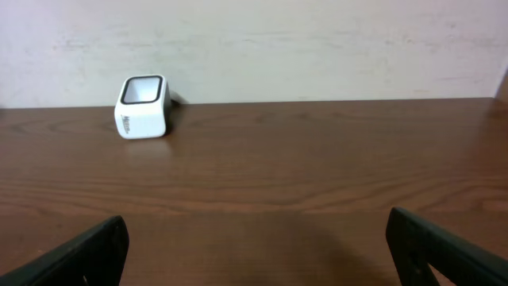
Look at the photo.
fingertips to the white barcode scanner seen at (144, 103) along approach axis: 37.7 cm.
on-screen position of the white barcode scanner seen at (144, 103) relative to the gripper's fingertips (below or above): Above.
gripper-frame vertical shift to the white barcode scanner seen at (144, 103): Down 5.8 cm.
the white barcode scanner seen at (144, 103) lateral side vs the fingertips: Left.
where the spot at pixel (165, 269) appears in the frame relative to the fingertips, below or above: Below.
